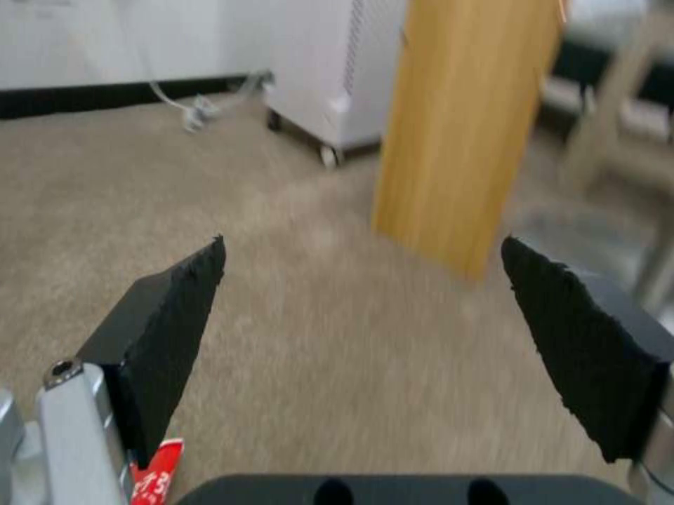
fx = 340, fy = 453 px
Measured from the camera, the spot at [248, 345] is 47.3 centimeters away.
Taking depth into account, the spot at [535, 435] and the spot at [372, 151] are 78.9 centimeters apart.
Of the spot at [114, 168] and the spot at [83, 201], the more distant from the viewpoint is the spot at [114, 168].
Looking through the camera, the spot at [447, 67] is about 57.2 centimeters away.
Relative to the camera, the spot at [372, 151] sits at a depth of 109.2 centimeters.
The distance from the camera to the spot at [195, 172] exceeds that to the spot at [535, 435] by 36.0 centimeters.
